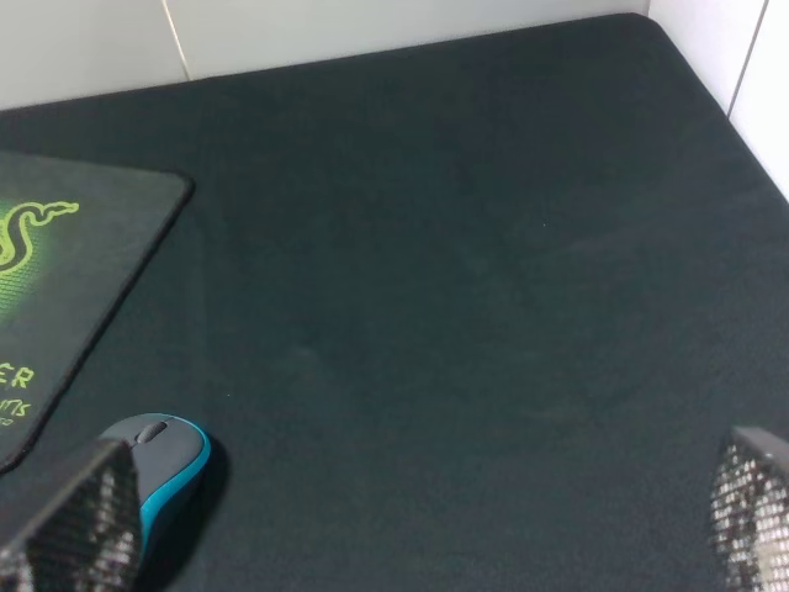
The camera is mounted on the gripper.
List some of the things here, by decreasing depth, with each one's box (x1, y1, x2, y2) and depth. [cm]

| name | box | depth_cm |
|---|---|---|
| black green mouse pad | [0, 153, 189, 471] | 52.3 |
| blue gray computer mouse | [101, 413, 211, 556] | 37.7 |

